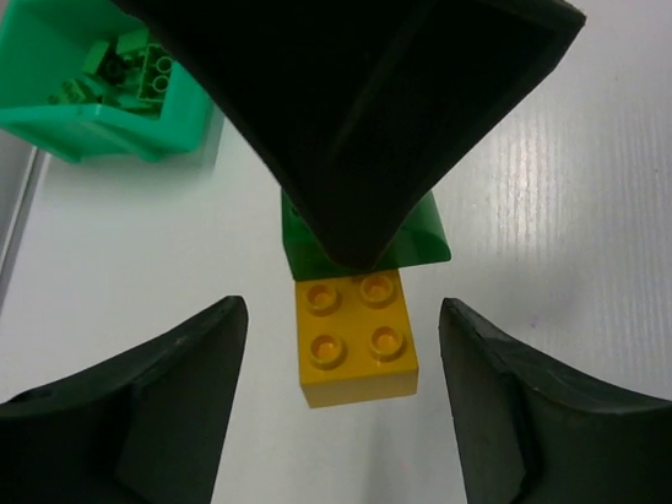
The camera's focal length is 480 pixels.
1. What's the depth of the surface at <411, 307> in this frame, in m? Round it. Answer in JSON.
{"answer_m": 0.29}
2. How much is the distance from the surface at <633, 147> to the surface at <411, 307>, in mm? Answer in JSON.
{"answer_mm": 152}
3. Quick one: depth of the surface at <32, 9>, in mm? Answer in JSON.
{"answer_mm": 413}
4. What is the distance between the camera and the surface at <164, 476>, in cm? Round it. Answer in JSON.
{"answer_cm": 9}
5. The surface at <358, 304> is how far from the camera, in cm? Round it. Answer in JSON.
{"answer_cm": 13}
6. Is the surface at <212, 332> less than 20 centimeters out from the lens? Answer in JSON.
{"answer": true}
